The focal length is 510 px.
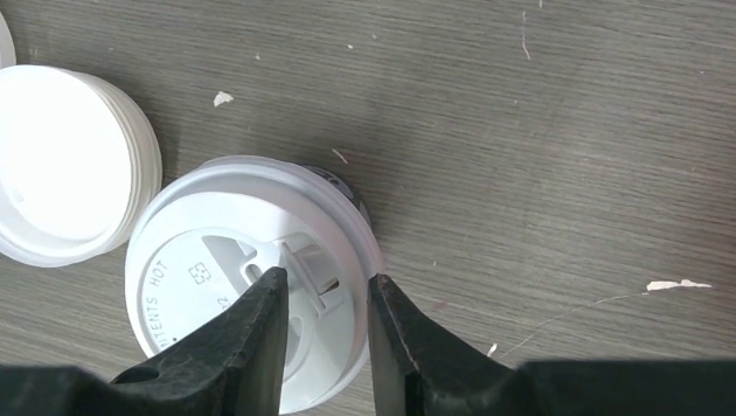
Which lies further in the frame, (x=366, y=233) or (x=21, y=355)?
(x=21, y=355)

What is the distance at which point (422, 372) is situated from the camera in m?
0.074

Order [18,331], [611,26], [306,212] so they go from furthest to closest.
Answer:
[18,331] → [611,26] → [306,212]

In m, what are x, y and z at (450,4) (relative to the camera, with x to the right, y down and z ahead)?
(0.036, -0.089, 0.226)

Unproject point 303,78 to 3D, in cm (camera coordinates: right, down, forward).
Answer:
(-3.1, -6.1, 24.0)

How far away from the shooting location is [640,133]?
0.229 m

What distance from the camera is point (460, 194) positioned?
24.4 centimetres

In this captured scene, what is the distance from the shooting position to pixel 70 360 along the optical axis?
0.293 metres

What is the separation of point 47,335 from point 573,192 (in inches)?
12.02

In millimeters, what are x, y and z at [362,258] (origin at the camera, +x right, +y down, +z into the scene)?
(-2, 16, 157)

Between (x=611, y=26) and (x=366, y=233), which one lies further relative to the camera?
(x=611, y=26)

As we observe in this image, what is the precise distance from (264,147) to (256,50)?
46 millimetres

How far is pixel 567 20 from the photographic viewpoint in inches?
8.75

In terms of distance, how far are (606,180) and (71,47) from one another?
10.58 inches

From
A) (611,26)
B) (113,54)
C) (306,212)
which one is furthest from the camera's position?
(113,54)

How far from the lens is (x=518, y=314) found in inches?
9.97

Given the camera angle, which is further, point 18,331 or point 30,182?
point 18,331

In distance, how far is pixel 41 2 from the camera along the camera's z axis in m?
0.246

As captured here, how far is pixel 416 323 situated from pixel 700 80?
0.635 ft

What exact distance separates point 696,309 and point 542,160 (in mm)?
101

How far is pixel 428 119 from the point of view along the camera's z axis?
23.8cm

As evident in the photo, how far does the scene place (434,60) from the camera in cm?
23.2

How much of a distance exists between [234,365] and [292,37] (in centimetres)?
19.1
